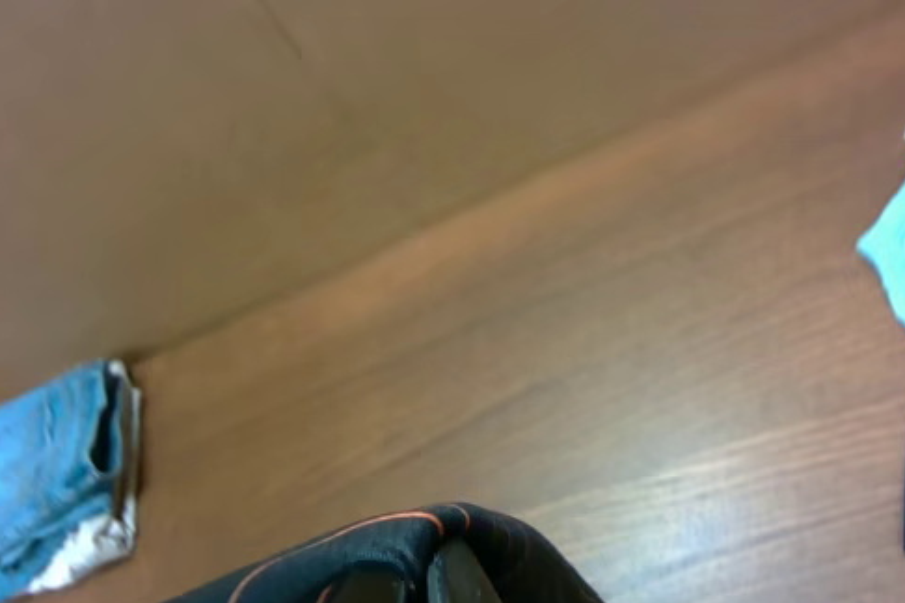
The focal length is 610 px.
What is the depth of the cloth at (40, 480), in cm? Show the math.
Real size ≈ 26.4 cm
Opposite edges: (36, 591), (44, 386)
Size in the image = √((44 − 36)² + (591 − 386)²) = 205 px
Depth = focal length × real size ÷ size in the image = 610 × 26.4 ÷ 205 = 78.6 cm
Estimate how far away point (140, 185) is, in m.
0.63
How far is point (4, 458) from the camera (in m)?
0.82
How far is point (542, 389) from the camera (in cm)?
59.5
